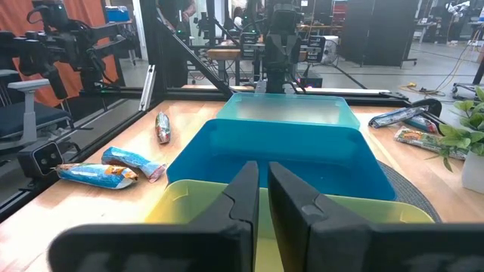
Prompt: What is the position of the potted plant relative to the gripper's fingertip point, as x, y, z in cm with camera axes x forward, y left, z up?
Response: (21.8, -28.5, 1.1)

